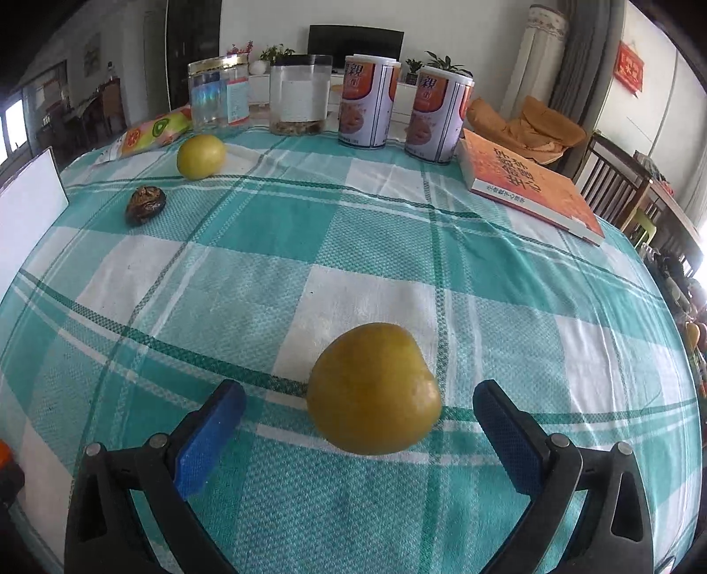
Prompt: Calculate the distance from the spot at <153, 207> to the spot at <553, 280>. [cm]
Response: about 33.7 cm

Prompt: Calculate the distance from the spot at <492, 152> to the spot at <296, 405>. [cm]
Response: about 35.3 cm

Prompt: Calculate the distance from the spot at <280, 236> to the spot at <302, 149>. [cm]
Response: about 16.4 cm

Prompt: Quick one: depth of the spot at <302, 149> (cm)?
Response: about 27.1 cm

Prompt: which one is more distant the spot at <492, 152> or the spot at <153, 207>
Response: the spot at <492, 152>

Prompt: Estimate the camera's range to the spot at <280, 236>. [cm]
Response: about 17.4 cm

Prompt: What's the range from the camera to the spot at <553, 280> (cm)?
Response: about 18.5 cm

